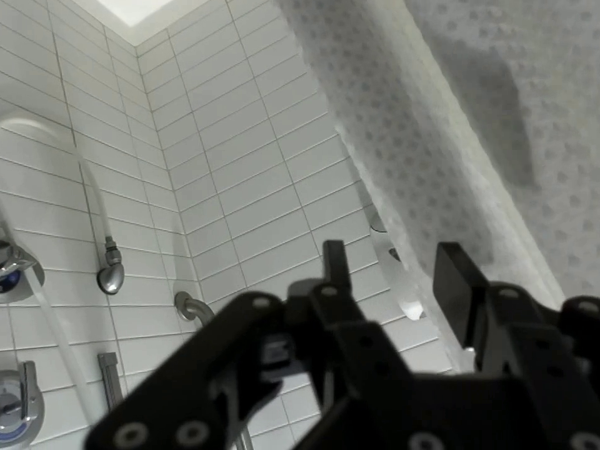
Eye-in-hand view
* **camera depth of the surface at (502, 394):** 3.6 inches
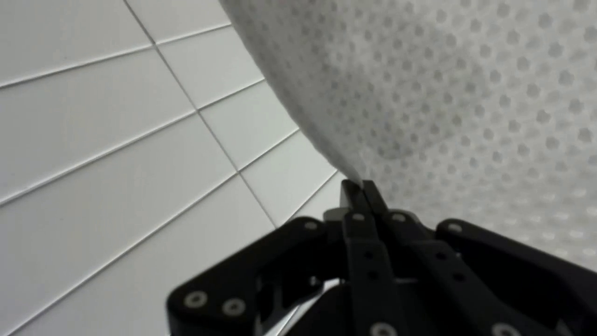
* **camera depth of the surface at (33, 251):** 8.6 inches
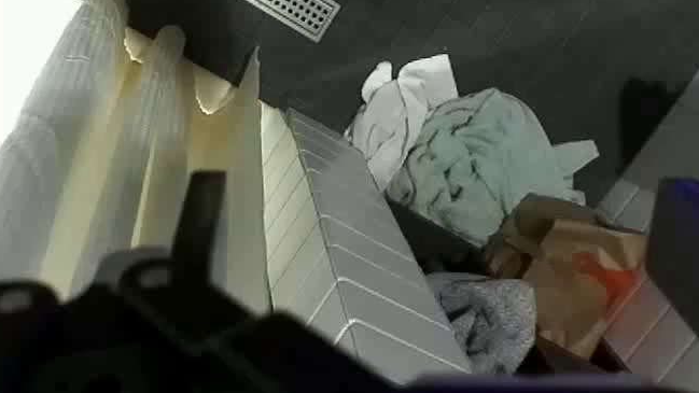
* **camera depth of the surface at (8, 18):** 49.2 inches
